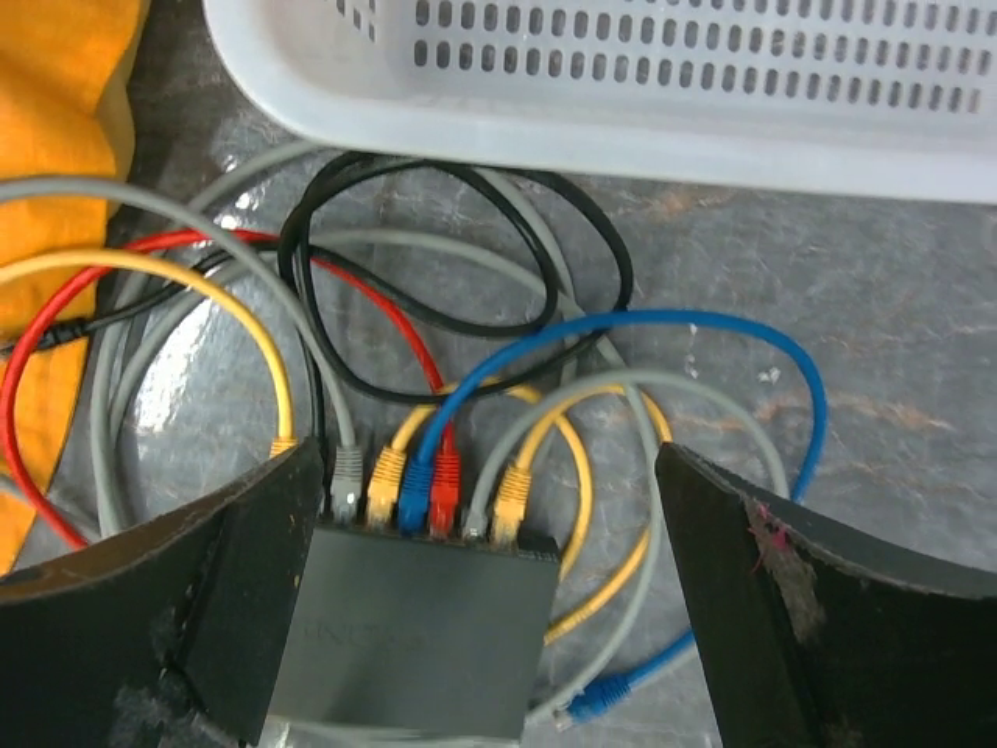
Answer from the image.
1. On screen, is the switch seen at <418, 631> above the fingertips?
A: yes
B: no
B
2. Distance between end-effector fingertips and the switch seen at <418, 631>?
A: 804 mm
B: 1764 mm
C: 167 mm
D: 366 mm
C
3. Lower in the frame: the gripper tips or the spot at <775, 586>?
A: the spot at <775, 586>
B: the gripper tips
A
